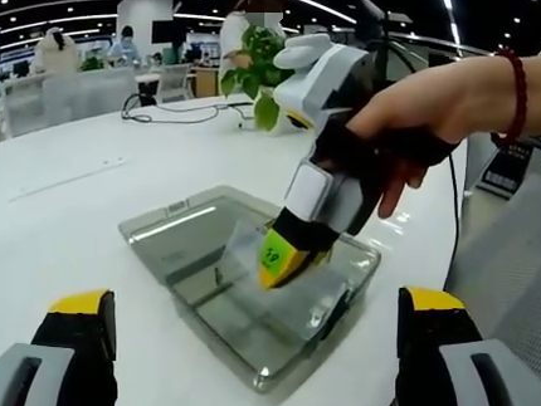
Taking depth into account, what's the distance between pixel (369, 123) and pixel (62, 21)? Measure in cm. Just the number. 684.1
What depth does the camera see pixel (73, 171) at? Measure in cm. Just the number. 43.7
In terms of depth, which comes first from the camera: pixel (62, 21) or pixel (38, 287)? pixel (38, 287)
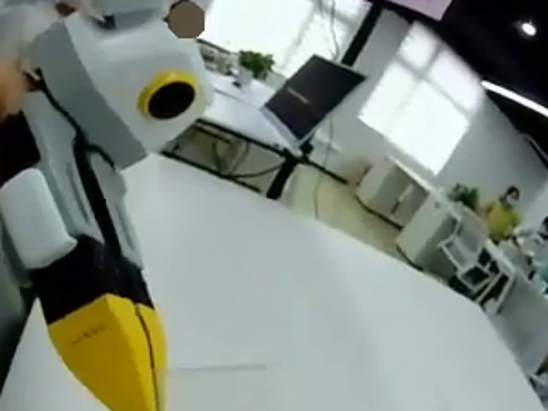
Taking depth into account, what's the distance between pixel (421, 223) and pixel (218, 72)? Measure in cm. Just the number. 246.7
What depth does the camera see pixel (218, 72) at? Measure in cm. Just the number. 313.4
In terms of depth, which comes first from the camera: pixel (391, 393) or pixel (421, 223)? pixel (391, 393)
